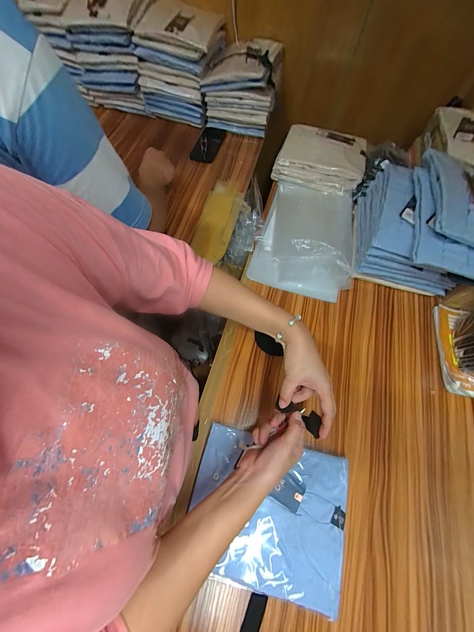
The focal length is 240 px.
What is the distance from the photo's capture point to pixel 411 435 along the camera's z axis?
1.572 feet

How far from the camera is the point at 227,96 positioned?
82.0 cm

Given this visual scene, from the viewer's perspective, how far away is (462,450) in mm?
472

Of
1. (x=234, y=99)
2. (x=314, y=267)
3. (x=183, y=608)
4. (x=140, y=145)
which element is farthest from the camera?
(x=140, y=145)

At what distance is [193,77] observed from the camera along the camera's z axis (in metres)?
0.808

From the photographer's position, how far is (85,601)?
0.495ft

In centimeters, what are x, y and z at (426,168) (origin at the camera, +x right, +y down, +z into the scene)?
(42.0, -32.5, 56.4)

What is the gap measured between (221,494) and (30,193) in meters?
0.361

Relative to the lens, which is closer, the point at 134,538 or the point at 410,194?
the point at 134,538

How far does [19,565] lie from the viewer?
0.132 meters

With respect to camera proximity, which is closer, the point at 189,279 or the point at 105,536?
the point at 105,536

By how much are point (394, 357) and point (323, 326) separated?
16.7cm

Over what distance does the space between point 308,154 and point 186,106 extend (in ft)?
1.529

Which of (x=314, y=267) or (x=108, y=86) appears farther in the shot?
(x=108, y=86)

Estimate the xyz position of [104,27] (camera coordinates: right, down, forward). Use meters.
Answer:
(-0.389, -0.842, 0.742)

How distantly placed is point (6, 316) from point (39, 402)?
5.7cm

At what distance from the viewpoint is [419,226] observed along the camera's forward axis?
517mm

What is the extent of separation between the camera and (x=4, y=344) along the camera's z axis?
141 mm

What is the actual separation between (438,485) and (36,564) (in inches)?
23.49

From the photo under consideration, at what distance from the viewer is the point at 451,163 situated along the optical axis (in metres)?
0.538

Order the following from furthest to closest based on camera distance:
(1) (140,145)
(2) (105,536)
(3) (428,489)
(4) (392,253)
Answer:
(1) (140,145), (4) (392,253), (3) (428,489), (2) (105,536)

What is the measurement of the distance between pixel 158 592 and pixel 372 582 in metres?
0.357

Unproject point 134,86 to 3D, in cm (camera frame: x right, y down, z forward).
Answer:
(-35.4, -78.8, 86.7)
